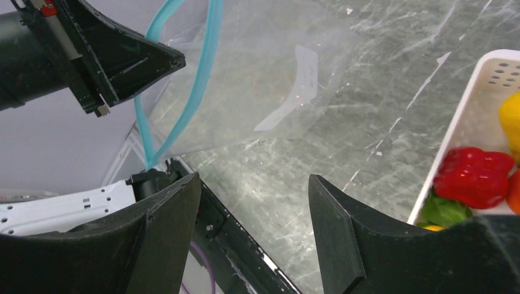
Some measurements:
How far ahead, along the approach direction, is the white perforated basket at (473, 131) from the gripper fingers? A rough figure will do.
About 0.16 m.

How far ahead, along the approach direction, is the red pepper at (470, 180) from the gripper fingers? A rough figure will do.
About 0.07 m.

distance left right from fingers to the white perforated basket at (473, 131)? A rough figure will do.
0.29 m to the right.

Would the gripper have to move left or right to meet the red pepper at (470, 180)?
Right.

